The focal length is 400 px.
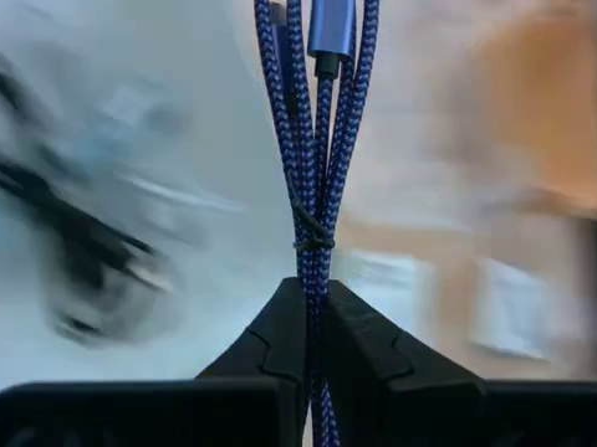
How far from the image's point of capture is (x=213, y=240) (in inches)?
8.76

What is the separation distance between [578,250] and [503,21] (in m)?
0.319

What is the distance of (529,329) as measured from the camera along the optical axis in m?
0.460

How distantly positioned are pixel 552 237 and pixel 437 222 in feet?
0.805

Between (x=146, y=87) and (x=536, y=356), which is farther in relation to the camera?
(x=536, y=356)

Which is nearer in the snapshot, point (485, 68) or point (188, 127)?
point (188, 127)

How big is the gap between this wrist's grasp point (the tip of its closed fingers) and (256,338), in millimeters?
41

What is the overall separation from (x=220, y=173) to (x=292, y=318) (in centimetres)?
16.1

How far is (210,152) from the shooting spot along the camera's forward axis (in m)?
0.225

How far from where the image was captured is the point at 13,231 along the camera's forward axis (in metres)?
0.163

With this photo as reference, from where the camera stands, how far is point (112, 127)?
19.1 centimetres

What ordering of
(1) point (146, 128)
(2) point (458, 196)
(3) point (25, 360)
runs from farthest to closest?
(2) point (458, 196), (1) point (146, 128), (3) point (25, 360)

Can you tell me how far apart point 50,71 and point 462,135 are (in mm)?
344

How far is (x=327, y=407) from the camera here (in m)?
0.092

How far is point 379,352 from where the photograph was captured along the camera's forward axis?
0.218 ft

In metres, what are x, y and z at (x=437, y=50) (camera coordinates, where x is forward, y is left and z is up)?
(0.372, -0.125, 0.157)

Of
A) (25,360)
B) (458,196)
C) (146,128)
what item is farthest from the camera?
(458,196)

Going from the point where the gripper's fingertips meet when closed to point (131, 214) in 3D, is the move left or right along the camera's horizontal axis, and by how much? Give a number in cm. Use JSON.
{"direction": "left", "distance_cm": 8.7}

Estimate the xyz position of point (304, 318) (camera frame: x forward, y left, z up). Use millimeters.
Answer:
(81, -1, -19)

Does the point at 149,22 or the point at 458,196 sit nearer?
the point at 149,22

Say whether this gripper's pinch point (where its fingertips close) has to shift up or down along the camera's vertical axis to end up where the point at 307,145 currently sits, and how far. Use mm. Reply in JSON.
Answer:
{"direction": "up", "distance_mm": 38}

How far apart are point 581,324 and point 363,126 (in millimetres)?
464

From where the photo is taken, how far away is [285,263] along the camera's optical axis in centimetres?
25.4

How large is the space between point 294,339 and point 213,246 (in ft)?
0.523

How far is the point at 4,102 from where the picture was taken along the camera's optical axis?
0.163 metres

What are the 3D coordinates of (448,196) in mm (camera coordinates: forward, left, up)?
(373, -135, 24)

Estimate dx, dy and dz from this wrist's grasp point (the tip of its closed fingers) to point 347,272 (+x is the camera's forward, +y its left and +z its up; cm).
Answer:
(15.8, -2.8, -1.2)
